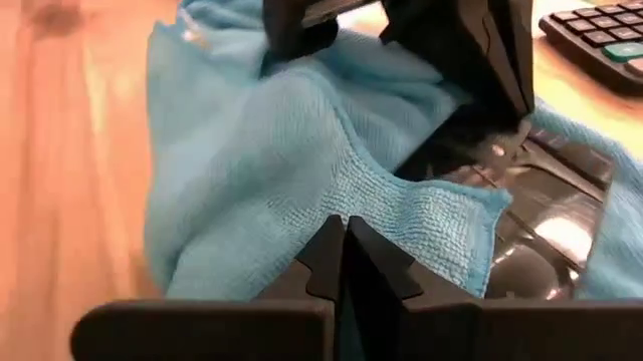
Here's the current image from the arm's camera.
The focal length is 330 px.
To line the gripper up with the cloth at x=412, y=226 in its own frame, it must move 3 millimeters up.
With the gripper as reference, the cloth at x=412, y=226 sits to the right.
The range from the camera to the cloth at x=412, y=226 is 108 millimeters.
